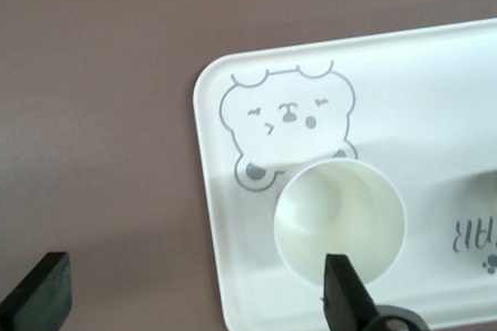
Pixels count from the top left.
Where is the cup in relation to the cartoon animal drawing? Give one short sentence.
The cup is on the tray, just below and to the right of the drawing in the picture.

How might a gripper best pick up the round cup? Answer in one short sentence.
Pinch it gently by its rim or sides so it doesn't get squashed or tip over.

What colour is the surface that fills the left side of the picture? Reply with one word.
Brown

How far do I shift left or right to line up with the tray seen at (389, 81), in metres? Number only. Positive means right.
0.137

